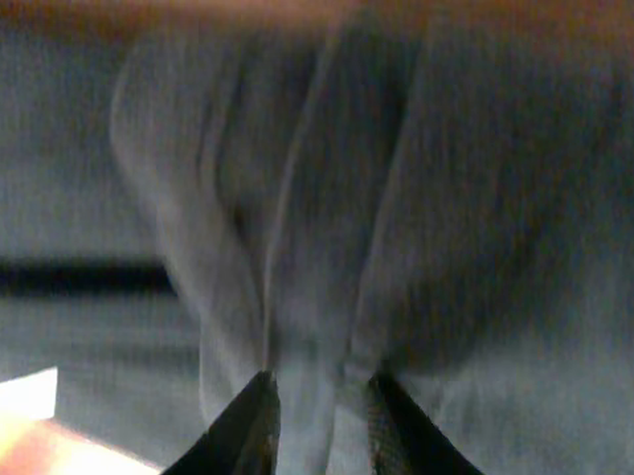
**Question:** depth from camera for the spot at pixel (254,364)
Give it in centimeters. Format: JSON
**Answer:** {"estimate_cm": 11.0}

**Question:** Quick one: depth of the spot at pixel (523,356)? Give it in centimeters. Format: JSON
**Answer:** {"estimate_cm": 9.7}

**Question:** Distance of the spot at pixel (433,316) from the lens? Give it in centimeters. Format: JSON
**Answer:** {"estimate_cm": 9.7}

**Question:** What's the z-distance of the spot at pixel (324,390) from the camera? Give it in centimeters. Format: JSON
**Answer:** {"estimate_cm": 10.7}

**Question:** How far away does the spot at pixel (471,230) sit from the point where this was shot? Give it in centimeters. Format: JSON
**Answer:** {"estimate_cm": 9.1}

